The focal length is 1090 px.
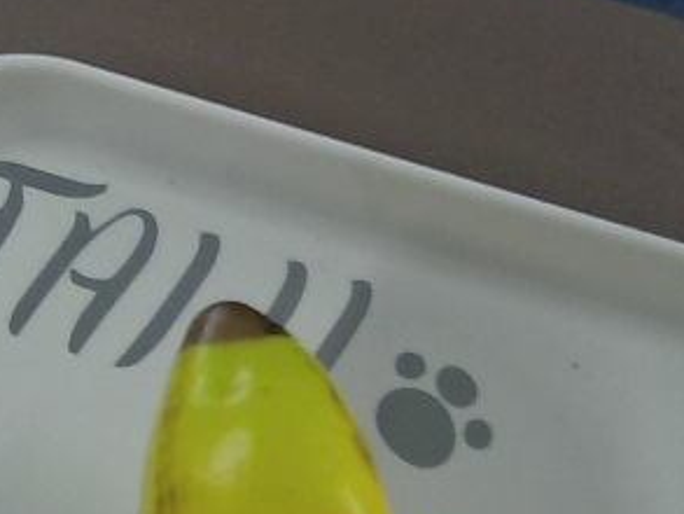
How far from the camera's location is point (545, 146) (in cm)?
20.9

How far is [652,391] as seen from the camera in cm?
19.6

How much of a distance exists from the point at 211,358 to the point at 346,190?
0.056 m

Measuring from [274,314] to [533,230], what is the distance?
0.158 feet

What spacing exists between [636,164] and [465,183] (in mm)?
35

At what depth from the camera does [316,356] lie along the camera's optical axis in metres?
0.192

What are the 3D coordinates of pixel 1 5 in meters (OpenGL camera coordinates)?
(-0.066, 0.049, -0.206)

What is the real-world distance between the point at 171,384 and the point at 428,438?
5.5 cm

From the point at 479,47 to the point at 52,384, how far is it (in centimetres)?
10.3

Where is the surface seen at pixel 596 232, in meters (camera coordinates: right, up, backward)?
(0.044, 0.004, -0.198)

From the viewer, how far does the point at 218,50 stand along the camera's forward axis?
0.683 feet

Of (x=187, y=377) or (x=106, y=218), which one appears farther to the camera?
(x=106, y=218)

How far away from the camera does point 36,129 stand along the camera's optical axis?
0.195m

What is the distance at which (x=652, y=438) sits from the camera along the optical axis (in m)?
0.194

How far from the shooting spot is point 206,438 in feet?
0.470

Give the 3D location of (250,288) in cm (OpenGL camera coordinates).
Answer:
(-1.6, -0.6, -19.3)

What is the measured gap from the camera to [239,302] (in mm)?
192

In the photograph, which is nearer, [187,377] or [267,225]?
[187,377]

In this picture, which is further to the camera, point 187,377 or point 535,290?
point 535,290

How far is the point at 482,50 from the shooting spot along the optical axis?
0.213 m

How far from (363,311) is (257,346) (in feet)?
0.150
